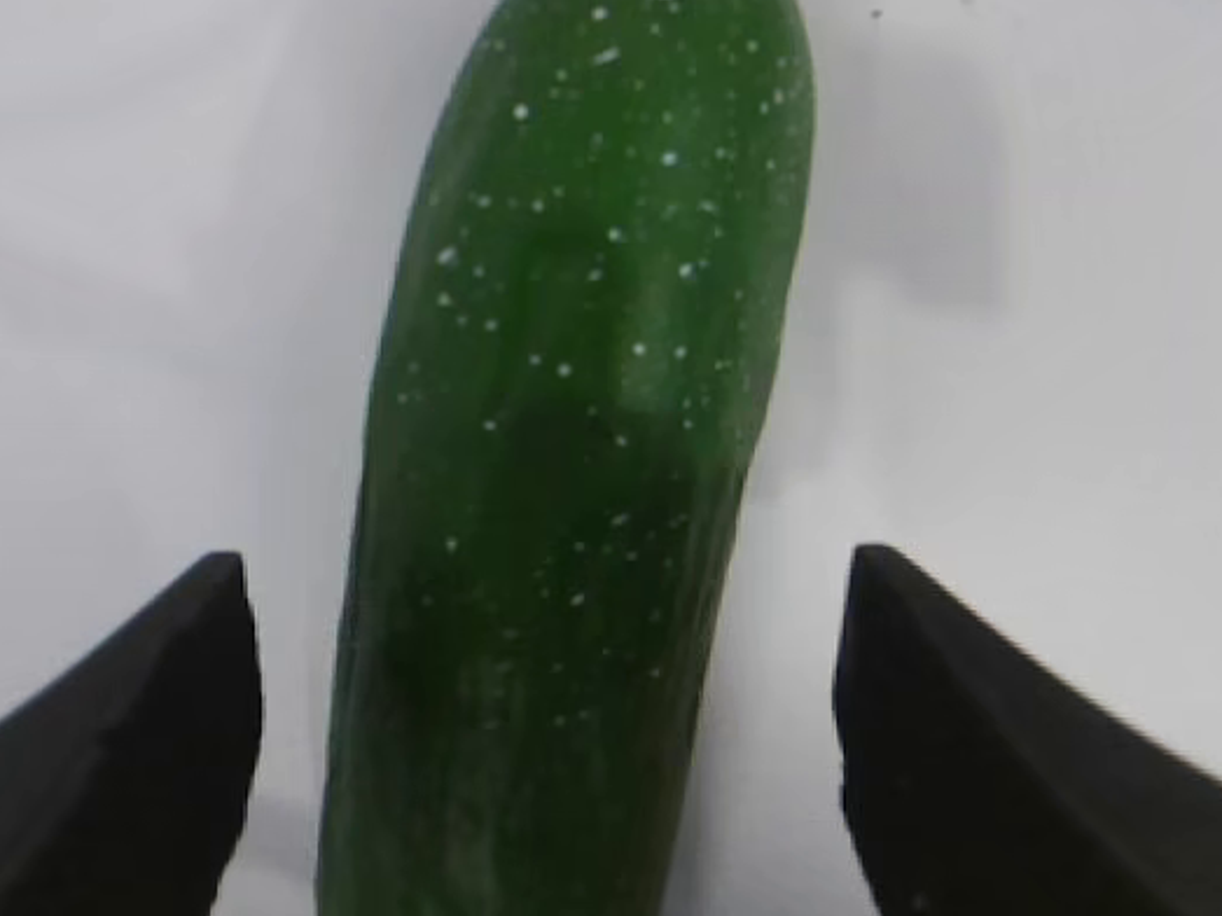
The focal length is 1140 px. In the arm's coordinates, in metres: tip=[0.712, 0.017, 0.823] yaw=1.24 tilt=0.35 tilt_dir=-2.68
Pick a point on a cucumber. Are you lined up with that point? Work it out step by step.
Cucumber: pixel (571, 456)
Spot straight below the gripper: (540, 628)
Gap right in the image ≈ 0.003 m
Gap up in the image ≈ 0.018 m
Image right, in the arm's axes = (cos(yaw), sin(yaw)) = (cos(1.24), sin(1.24)) = (0.325, 0.946)
Image up, in the arm's axes = (-sin(yaw), cos(yaw)) = (-0.946, 0.325)
Move = gap right · image right + gap up · image up = 0.003 · (0.325, 0.946) + 0.018 · (-0.946, 0.325) = (-0.016, 0.009) m
New position = tip + move = (0.712, 0.017) + (-0.016, 0.009) = (0.696, 0.026) m
Length of the move = √((-0.016)² + 0.009²) = 0.018 m
Lined up (within 0.02 m)? 0.018 < 0.02, so yes
